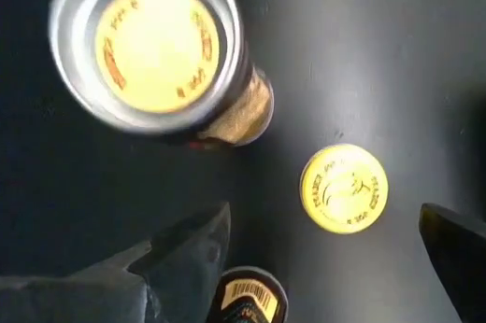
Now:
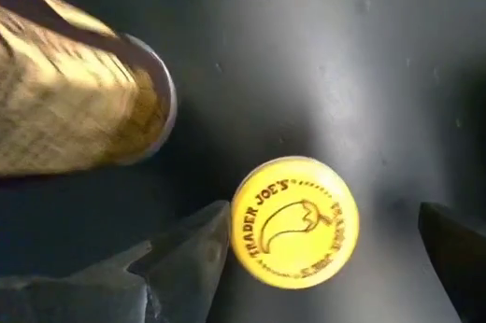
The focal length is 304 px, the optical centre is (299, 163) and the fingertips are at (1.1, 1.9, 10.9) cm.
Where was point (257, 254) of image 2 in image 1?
[319, 205]
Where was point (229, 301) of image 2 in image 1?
[291, 242]
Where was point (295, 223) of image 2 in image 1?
[346, 188]
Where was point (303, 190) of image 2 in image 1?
[352, 166]
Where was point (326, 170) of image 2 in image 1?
[367, 154]
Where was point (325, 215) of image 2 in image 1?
[366, 184]
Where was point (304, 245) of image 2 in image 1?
[350, 203]
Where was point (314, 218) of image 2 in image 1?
[359, 186]
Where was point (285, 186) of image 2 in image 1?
[340, 163]
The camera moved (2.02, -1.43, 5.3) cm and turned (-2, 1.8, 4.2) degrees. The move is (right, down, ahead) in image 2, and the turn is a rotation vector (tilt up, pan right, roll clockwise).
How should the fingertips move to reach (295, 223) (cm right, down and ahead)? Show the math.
Same point in image 1: (346, 188)
Lens distortion: small
With the camera's turn undone = (346, 188) rotated by (2, -1.8, -4.2) degrees = (337, 174)
Parallax in y = 174 - 223 = -49 px
Pixels from centre = 174 - 163 = 11 px
Depth = (focal length * move down - pixels from centre * move ahead) / parallax = (304 * (-1.43) - 11 * 5.3) / (-49) = (-434.72 - 58.3) / (-49) = -493.02 / (-49) = 10.1 cm
Right of the camera = (x - centre x) * depth / focal length = (295 - 299) * 10.1 / 304 = -0.1 cm
Down from the camera = (y - centre y) * depth / focal length = (223 - 163) * 10.1 / 304 = 2.0 cm
From the fingertips = (right, down, depth) - fingertips = (-0.1, 2.0, 10.1) - (1.1, 1.9, 10.9) = (-1.2, 0.1, -0.8) cm
Would the fingertips close on that exact spot? yes
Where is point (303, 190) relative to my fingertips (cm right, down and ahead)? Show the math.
Same point in image 1: (352, 166)
Lens distortion: small
With the camera's turn undone = (352, 166) rotated by (2, -1.8, -4.2) degrees = (342, 152)
Parallax in x = 342 - 303 = 39 px
Pixels from centre = 342 - 299 = 43 px
Depth = (focal length * move right - pixels from centre * move ahead) / parallax = (304 * 2.02 - 43 * 5.3) / 39 = (614.08 - 227.9) / 39 = 386.18 / 39 = 9.9 cm
Right of the camera = (x - centre x) * depth / focal length = (303 - 299) * 9.9 / 304 = 0.1 cm
Down from the camera = (y - centre y) * depth / focal length = (190 - 163) * 9.9 / 304 = 0.9 cm
From the fingertips = (right, down, depth) - fingertips = (0.1, 0.9, 9.9) - (1.1, 1.9, 10.9) = (-1.0, -1.0, -1.0) cm
Would the fingertips close on that exact spot? maybe
